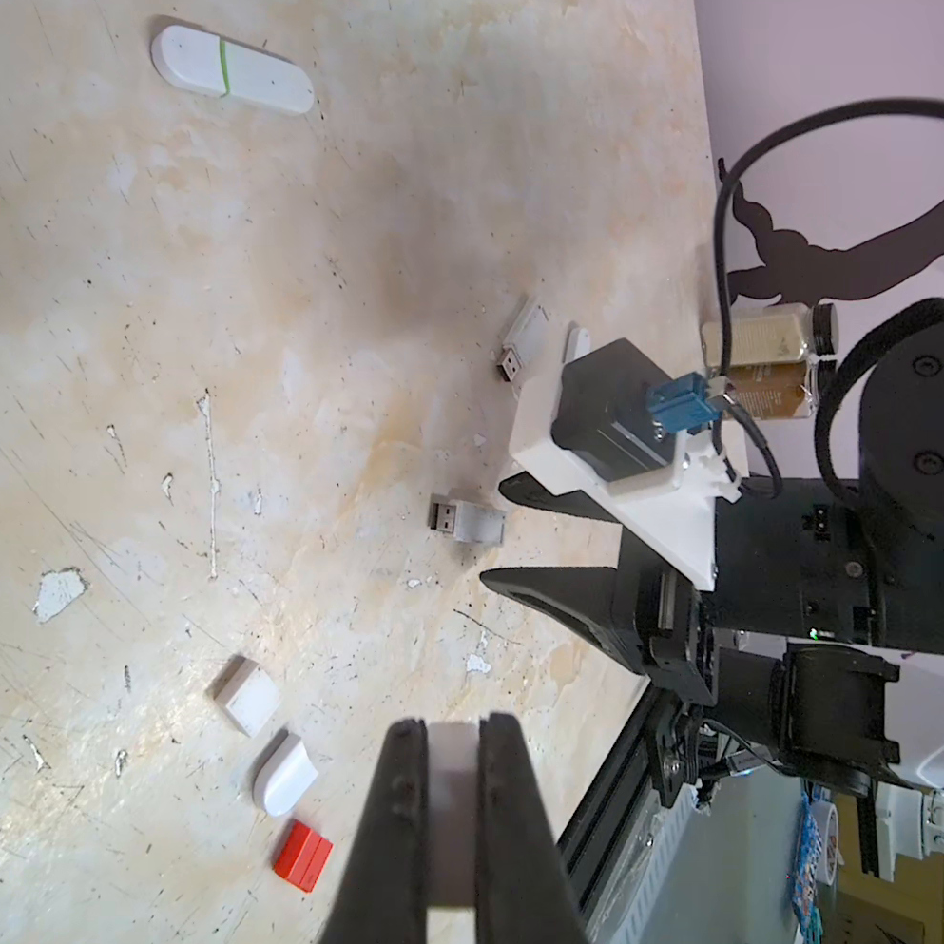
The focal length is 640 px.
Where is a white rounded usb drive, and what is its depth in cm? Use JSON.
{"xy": [202, 63], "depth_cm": 20.8}
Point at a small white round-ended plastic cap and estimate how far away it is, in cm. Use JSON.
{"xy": [285, 776], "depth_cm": 22.3}
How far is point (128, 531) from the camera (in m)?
0.19
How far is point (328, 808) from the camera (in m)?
0.25
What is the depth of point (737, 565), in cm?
23.8
